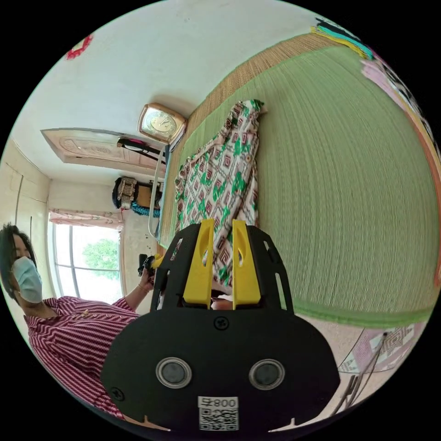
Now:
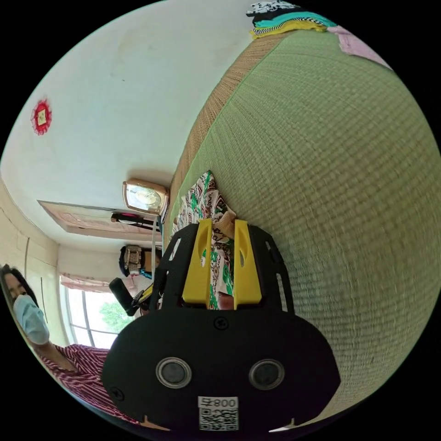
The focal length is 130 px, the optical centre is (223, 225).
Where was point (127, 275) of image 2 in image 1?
[118, 207]
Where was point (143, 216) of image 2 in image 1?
[150, 144]
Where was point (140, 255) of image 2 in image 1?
[134, 188]
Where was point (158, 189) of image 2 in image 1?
[177, 117]
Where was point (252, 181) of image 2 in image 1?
[292, 117]
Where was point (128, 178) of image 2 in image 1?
[151, 102]
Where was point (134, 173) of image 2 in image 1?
[159, 98]
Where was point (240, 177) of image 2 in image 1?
[284, 113]
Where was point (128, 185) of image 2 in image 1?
[149, 109]
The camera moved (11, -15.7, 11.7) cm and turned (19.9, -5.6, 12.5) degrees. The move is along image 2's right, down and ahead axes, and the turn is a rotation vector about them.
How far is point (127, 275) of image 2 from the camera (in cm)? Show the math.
In image 1: (118, 207)
Lens distortion: too large to triangulate
Depth by eye ≈ 191.3 cm
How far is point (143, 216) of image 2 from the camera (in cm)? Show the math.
In image 1: (150, 144)
Lens distortion: too large to triangulate
Depth by eye ≈ 133.2 cm
